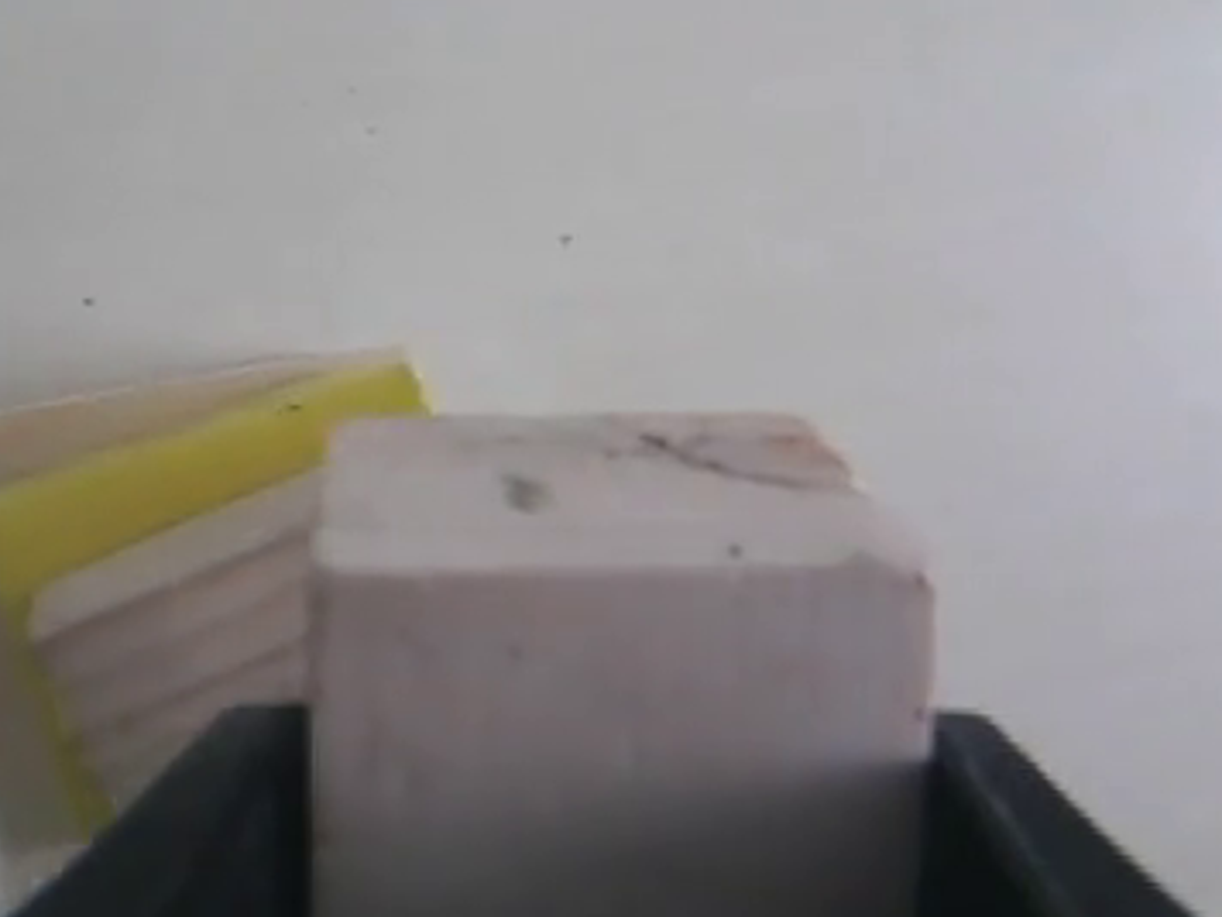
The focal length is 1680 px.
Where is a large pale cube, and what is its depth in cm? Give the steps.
Pixel: (623, 647)
Opposite edges: (314, 772), (918, 772)
Apparent span = 918 - 314 = 604 px
Physical span ≈ 3.8 cm
Distance = focal length * physical span / apparent span = 1680 * 3.8 / 604 = 10.6 cm
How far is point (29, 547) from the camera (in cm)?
20.9
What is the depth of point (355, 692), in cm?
10.3
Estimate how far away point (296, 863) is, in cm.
10.9
